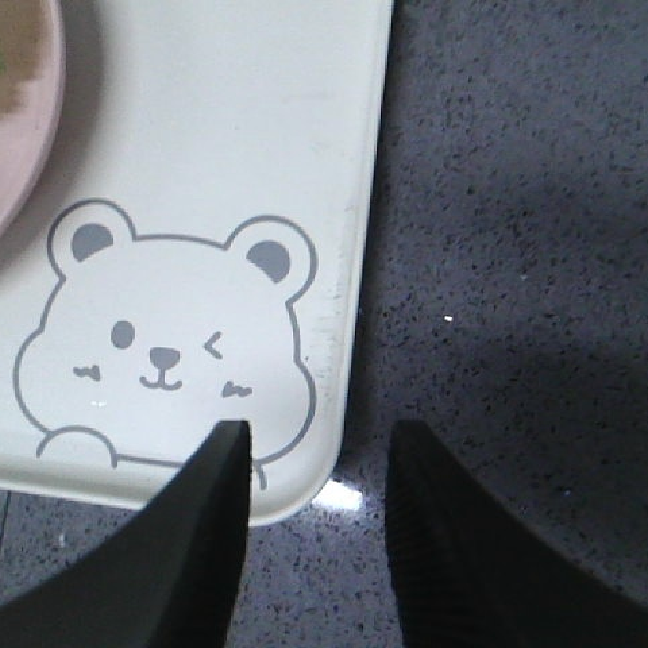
Q: How far in the gripper's pointing direction does the tray at column 168, row 290 lie beyond the fingertips?
A: The tray at column 168, row 290: 13.6 cm.
Q: how far sideways is the tray at column 168, row 290 from the tool tip
A: Estimate: 5.7 cm to the left.
